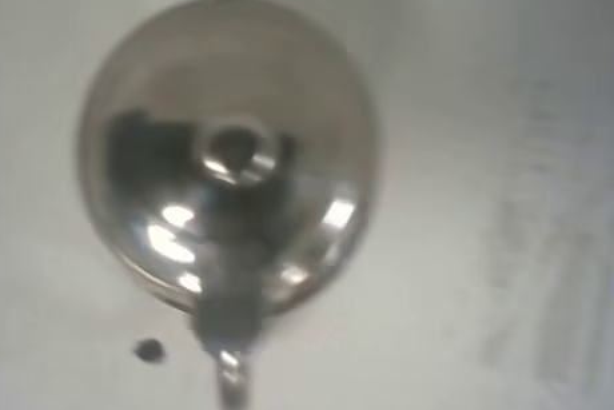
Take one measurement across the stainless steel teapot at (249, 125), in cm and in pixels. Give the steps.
Real size ~ 10.8 cm
Edge pixels: (142, 282), (317, 26)
Apparent size = sqrt((317 - 142)**2 + (282 - 26)**2) = 310 px
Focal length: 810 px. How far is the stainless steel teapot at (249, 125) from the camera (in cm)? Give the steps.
Depth = focal length * real size / apparent size = 810 * 10.8 / 310 = 28.2 cm
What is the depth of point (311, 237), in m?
0.285
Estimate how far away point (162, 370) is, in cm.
29.2
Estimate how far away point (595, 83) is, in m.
0.290
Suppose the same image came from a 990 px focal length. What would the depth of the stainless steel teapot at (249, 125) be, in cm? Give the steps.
Depth = focal length * real size / apparent size = 990 * 10.8 / 310 = 34.5 cm
